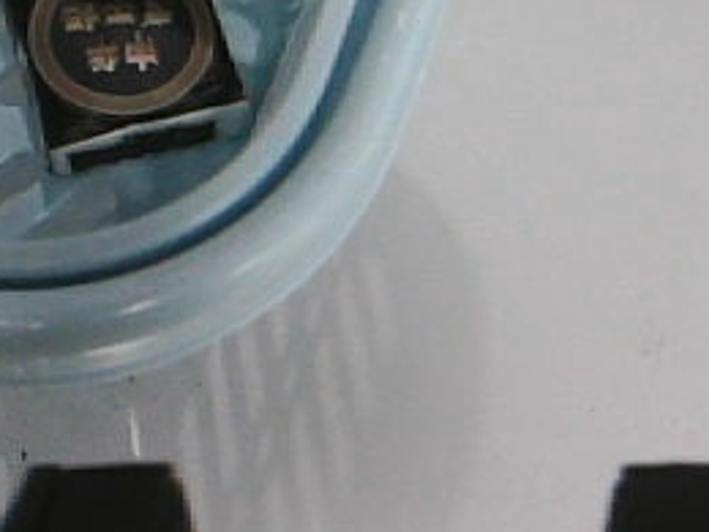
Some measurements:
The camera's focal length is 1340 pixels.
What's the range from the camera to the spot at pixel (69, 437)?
36.3 centimetres
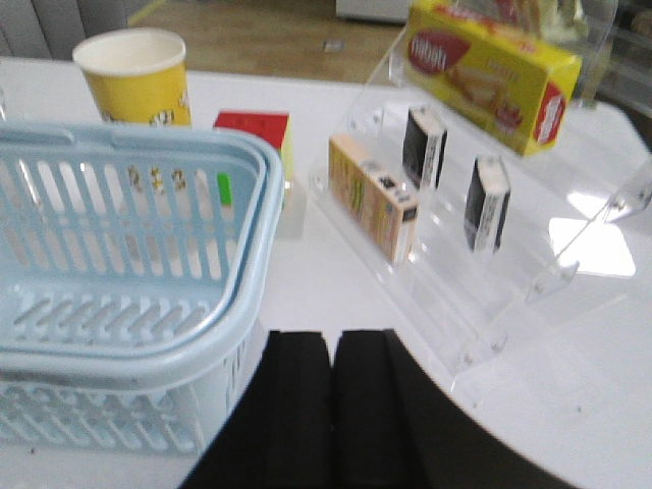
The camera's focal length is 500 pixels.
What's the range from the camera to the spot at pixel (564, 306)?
52.1 centimetres
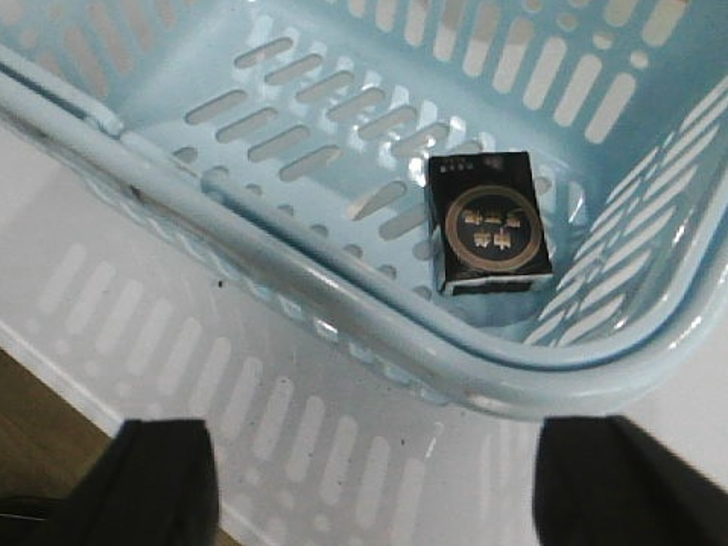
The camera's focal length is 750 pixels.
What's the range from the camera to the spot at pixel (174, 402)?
37.6 centimetres
